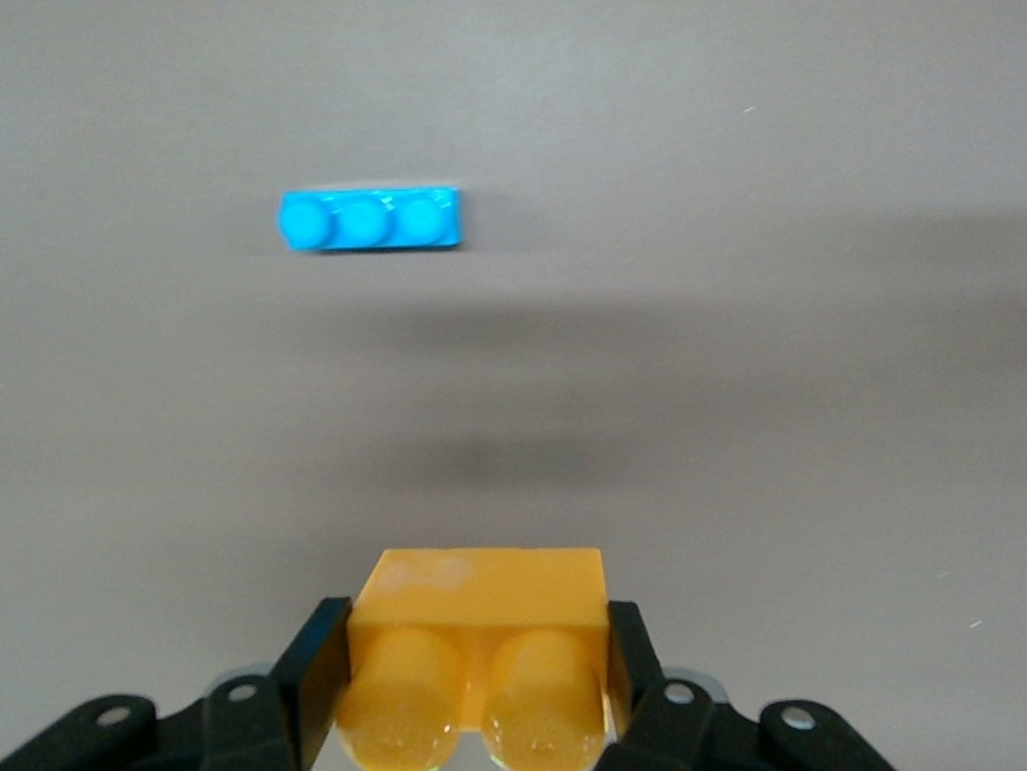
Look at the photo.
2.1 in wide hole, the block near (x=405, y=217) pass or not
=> yes
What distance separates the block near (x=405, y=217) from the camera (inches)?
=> 13.1 in
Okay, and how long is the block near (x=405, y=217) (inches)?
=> 3.8 in
